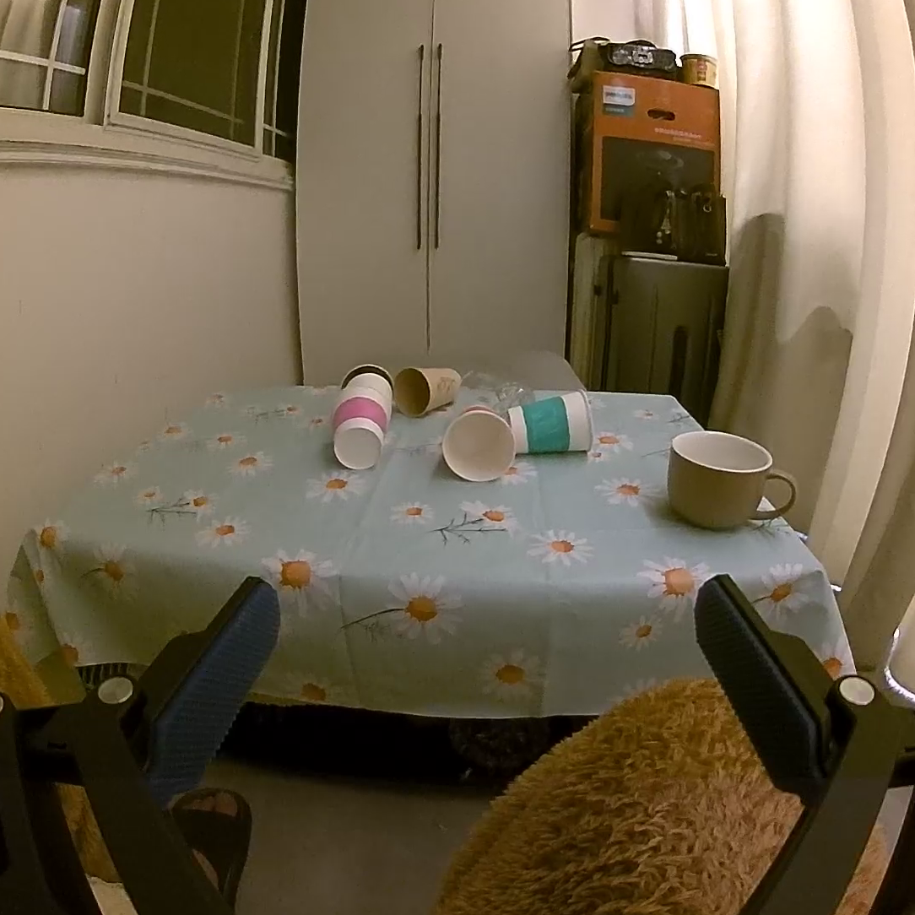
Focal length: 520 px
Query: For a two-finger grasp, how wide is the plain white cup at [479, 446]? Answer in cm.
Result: 7.5 cm
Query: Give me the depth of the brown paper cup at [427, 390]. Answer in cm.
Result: 72.7 cm
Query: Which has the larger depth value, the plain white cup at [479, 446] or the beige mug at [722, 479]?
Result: the plain white cup
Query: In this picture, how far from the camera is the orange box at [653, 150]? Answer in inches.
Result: 52.9 in
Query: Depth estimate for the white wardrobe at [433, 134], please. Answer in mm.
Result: 1603 mm
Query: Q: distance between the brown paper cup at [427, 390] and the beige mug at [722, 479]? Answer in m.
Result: 0.436 m
